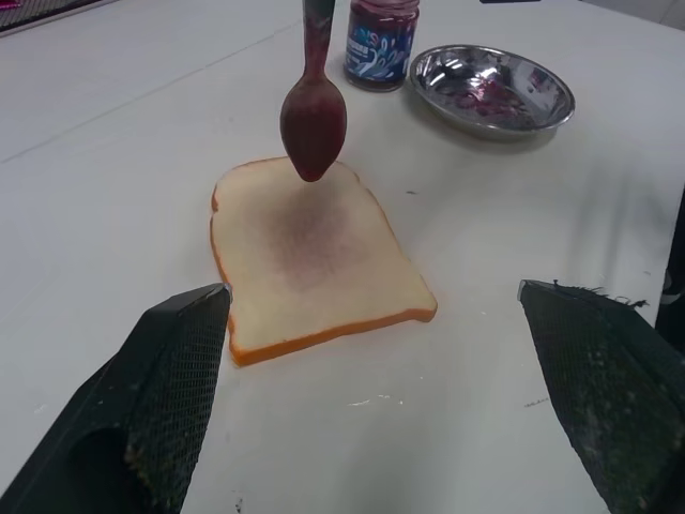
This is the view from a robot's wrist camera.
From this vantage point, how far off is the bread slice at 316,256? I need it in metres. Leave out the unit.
0.236
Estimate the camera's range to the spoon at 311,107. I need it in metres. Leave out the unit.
0.164
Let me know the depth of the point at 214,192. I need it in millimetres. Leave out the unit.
266
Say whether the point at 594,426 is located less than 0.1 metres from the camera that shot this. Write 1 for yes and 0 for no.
1
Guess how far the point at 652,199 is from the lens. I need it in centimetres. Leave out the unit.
31.7
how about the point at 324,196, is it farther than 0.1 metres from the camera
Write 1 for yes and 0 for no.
1
